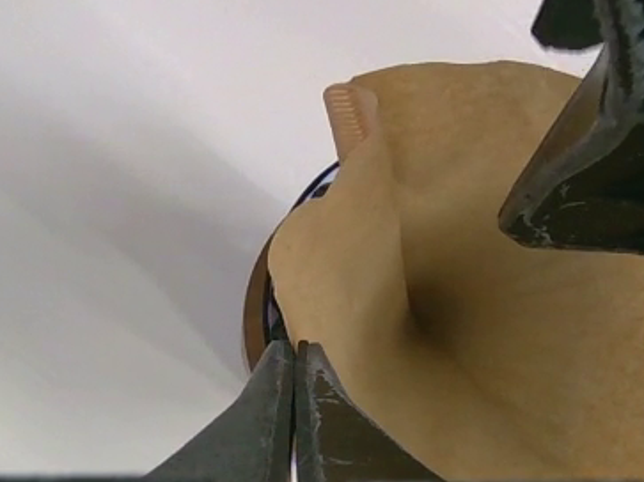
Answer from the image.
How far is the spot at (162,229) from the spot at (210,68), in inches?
3.6 in

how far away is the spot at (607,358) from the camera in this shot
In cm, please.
17.8 cm

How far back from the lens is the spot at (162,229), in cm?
35.2 cm

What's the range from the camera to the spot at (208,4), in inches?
14.8 in

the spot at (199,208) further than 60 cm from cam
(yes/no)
no

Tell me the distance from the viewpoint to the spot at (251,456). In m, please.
0.085 m

